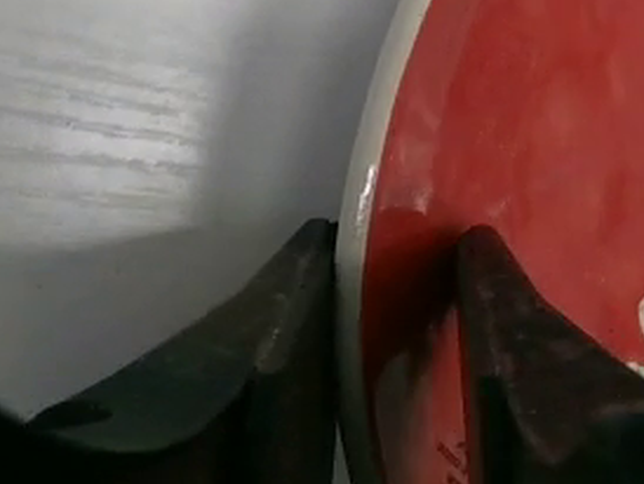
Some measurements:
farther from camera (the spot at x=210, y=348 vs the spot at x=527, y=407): the spot at x=210, y=348
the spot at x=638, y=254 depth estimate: 17.0 centimeters
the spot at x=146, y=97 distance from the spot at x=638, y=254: 9.5 centimeters
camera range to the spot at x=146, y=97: 13.4 centimeters
